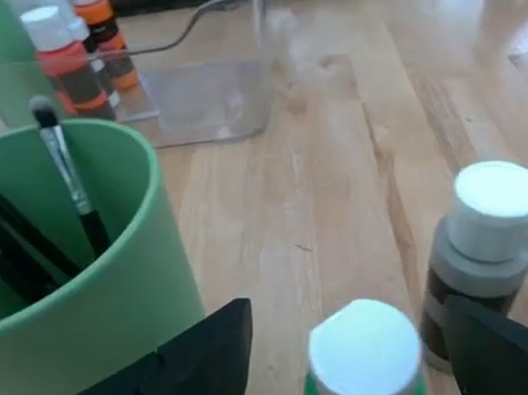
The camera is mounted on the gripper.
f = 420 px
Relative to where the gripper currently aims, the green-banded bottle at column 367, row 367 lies 0.5 cm to the right and 1.0 cm down.
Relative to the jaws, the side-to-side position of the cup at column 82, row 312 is 6.2 cm to the left.
